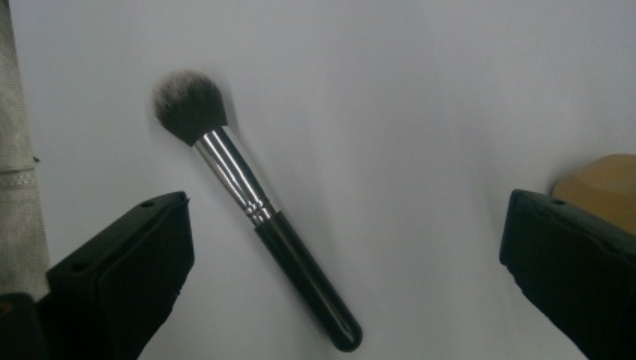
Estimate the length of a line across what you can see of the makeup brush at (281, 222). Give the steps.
Physical span ≈ 15.1 cm
Endpoints: (168, 78), (351, 312)
Span in the image = sqrt((351 - 168)^2 + (312 - 78)^2) = 297 px
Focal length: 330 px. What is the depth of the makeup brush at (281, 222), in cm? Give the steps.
Distance from the camera = focal length * physical span / span in the image = 330 * 15.1 / 297 = 16.8 cm
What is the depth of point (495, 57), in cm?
19.1
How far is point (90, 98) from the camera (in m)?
0.17
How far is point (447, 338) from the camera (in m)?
0.18
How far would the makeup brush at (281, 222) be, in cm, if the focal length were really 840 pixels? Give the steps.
Distance from the camera = focal length * physical span / span in the image = 840 * 15.1 / 297 = 42.7 cm
